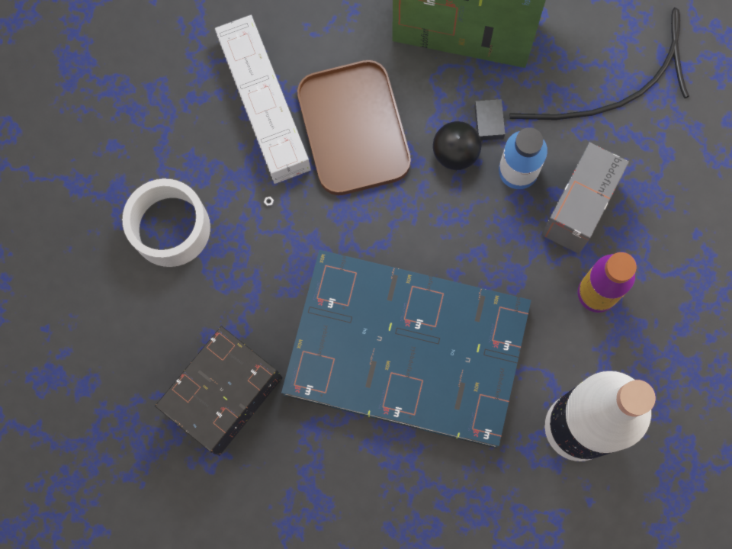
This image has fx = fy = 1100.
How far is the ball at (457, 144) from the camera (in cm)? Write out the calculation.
Real span ≈ 5.5 cm
Edges: (440, 162), (474, 128)
Apparent span = √((474 − 440)² + (162 − 128)²) = 48 px
Distance from the camera = focal length × real span / apparent span = 1100 × 5.5 / 48 = 126.0 cm
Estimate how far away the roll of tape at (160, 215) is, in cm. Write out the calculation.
Real span ≈ 10.1 cm
Edges: (135, 190), (198, 253)
Apparent span = √((198 − 135)² + (253 − 190)²) = 89 px
Distance from the camera = focal length × real span / apparent span = 1100 × 10.1 / 89 = 124.8 cm
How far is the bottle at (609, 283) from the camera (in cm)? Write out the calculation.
Real span ≈ 4.4 cm
Edges: (593, 267), (622, 296)
Apparent span = √((622 − 593)² + (296 − 267)²) = 41 px
Distance from the camera = focal length × real span / apparent span = 1100 × 4.4 / 41 = 118.0 cm
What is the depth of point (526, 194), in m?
1.299
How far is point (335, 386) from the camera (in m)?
1.227
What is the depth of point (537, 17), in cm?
120.1
